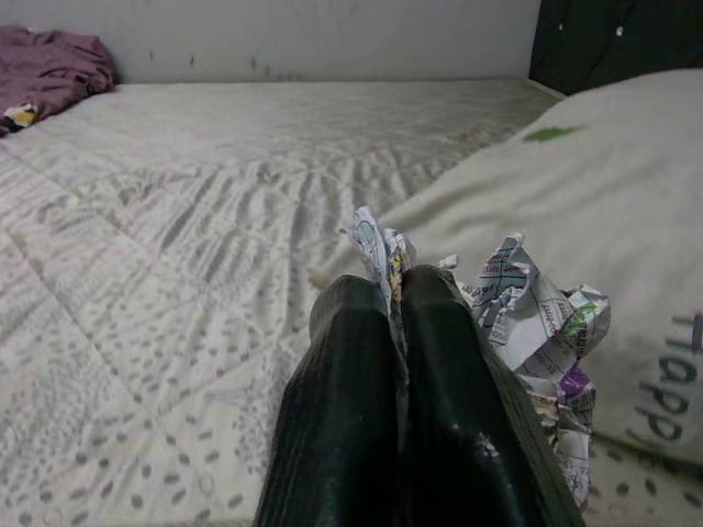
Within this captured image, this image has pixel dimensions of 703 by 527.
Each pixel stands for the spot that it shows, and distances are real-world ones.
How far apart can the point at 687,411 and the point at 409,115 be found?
0.865 metres

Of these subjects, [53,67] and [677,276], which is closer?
[677,276]

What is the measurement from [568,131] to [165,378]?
0.350 metres

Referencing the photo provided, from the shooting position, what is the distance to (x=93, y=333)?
0.370 metres

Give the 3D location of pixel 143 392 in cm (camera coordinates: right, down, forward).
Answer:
(-14.4, 9.2, 31.3)

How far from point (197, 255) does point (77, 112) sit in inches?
32.15

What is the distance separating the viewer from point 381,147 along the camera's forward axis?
2.603 feet

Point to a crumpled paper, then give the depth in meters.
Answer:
(533, 331), 0.100 meters

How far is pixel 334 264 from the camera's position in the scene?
322mm

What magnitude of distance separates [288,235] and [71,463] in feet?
0.997

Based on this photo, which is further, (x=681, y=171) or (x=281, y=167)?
(x=281, y=167)

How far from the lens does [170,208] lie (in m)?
0.583

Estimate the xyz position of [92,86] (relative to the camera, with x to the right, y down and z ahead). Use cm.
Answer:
(-69.2, -46.8, 120.6)

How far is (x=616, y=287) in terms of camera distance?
0.735ft

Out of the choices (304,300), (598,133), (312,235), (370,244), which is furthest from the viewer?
(312,235)

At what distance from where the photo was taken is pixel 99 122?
96.3 cm

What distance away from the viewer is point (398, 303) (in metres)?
0.080

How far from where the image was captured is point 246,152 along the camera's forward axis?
0.773m
